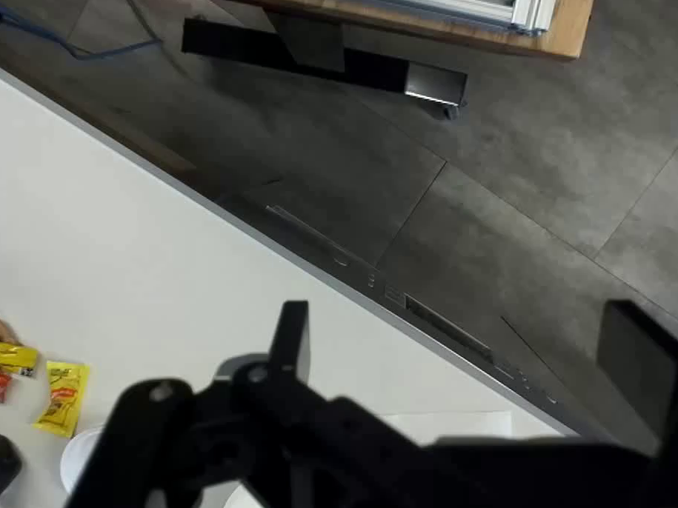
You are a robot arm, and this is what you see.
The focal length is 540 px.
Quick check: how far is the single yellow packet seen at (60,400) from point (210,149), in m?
~0.906 meters
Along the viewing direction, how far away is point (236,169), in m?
It's roughly 1.359 meters from the lens.
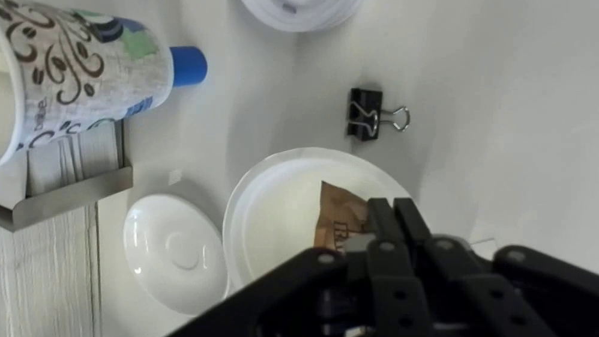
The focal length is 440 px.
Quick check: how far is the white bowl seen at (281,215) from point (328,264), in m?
~0.216 meters
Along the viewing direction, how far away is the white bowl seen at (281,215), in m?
It's roughly 0.331 meters from the lens.
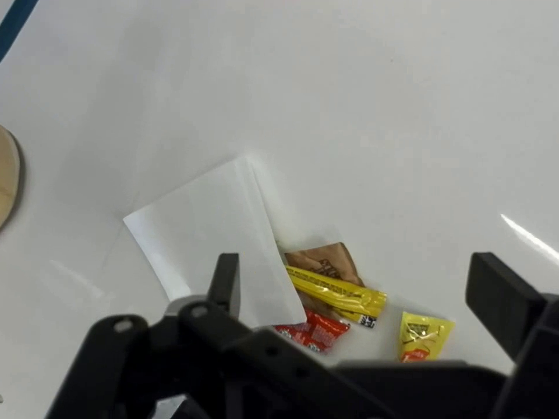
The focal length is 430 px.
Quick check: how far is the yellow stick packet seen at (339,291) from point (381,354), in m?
~0.065 meters
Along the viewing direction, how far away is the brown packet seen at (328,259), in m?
It's roughly 0.296 meters from the lens.
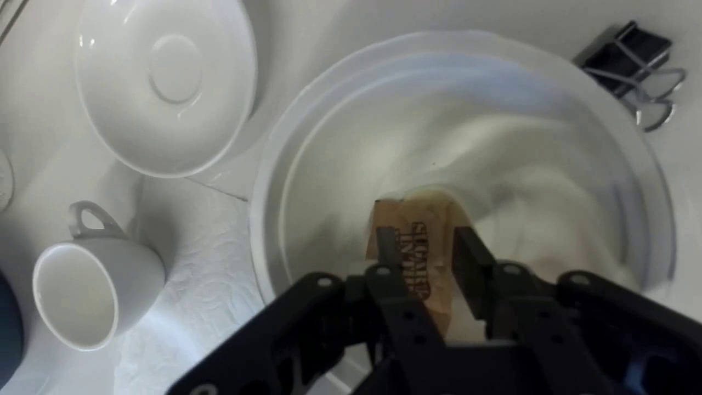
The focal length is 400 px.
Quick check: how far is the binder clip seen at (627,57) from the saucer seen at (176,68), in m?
~0.223 meters
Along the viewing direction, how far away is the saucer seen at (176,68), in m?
It's roughly 0.231 meters from the lens.
